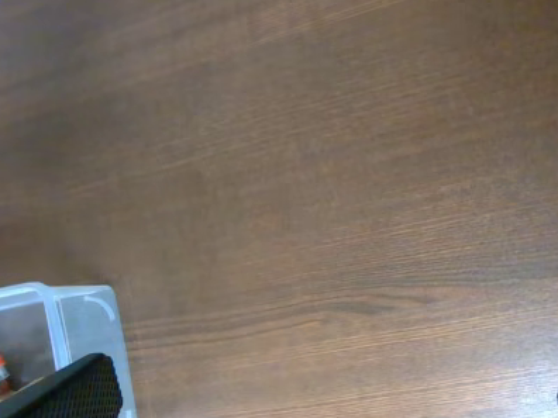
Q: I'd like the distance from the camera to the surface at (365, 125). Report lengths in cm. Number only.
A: 42.2
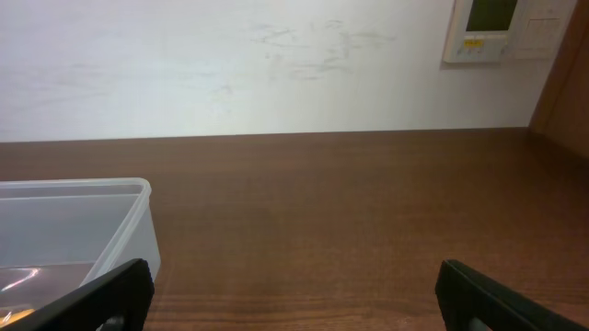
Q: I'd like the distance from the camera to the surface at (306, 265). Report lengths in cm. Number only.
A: 31.9
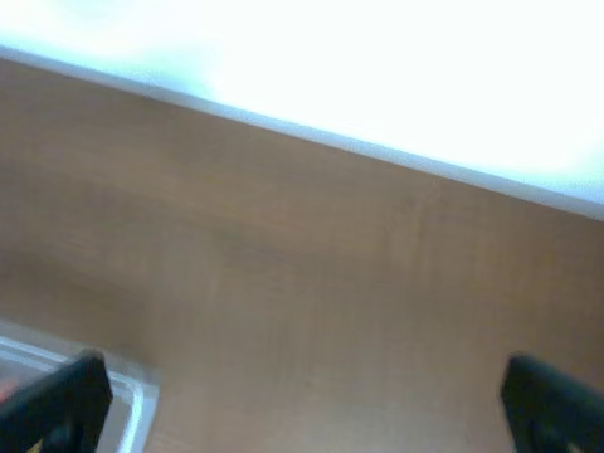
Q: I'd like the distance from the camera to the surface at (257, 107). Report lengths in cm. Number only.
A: 52.8
